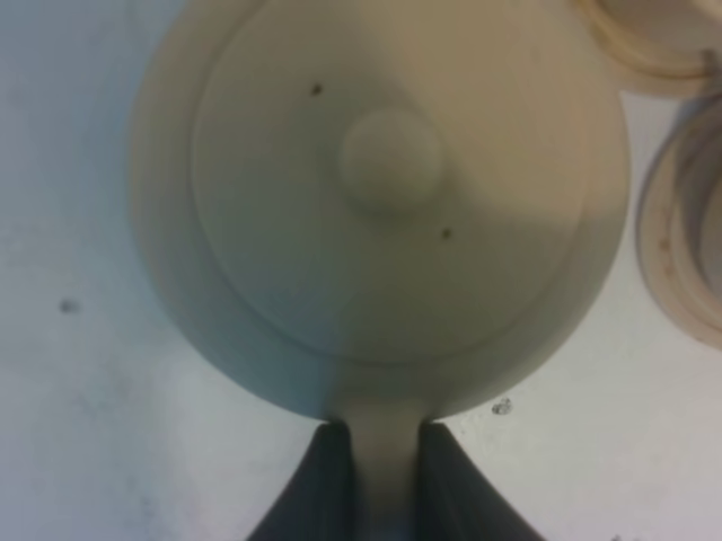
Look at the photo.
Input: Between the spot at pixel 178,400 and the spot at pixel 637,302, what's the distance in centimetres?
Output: Roughly 13.1 cm
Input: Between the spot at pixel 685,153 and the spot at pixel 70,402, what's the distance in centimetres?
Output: Roughly 18.2 cm
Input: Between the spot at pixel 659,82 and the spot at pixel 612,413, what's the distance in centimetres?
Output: Roughly 9.2 cm
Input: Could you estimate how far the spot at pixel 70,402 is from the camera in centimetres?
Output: Roughly 19.2 cm
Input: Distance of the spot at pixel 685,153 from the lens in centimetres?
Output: Roughly 18.8 cm
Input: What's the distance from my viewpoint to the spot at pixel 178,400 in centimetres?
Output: Roughly 19.3 cm
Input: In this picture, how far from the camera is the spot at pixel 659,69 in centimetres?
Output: Roughly 18.3 cm
